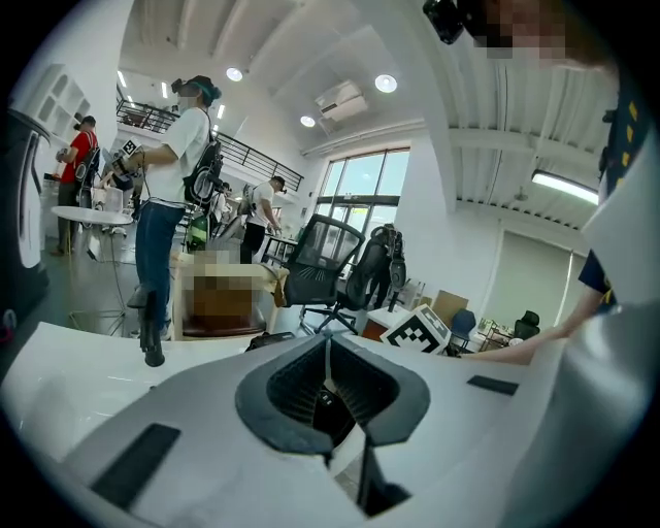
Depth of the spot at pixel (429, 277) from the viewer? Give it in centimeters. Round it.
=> about 297 cm
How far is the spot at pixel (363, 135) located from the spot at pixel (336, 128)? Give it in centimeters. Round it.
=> about 136 cm
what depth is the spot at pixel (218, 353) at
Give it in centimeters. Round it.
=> about 32 cm
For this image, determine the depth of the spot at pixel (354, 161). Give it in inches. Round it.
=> about 201 in
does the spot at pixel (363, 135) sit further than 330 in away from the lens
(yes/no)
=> no
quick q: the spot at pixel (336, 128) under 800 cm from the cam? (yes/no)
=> yes
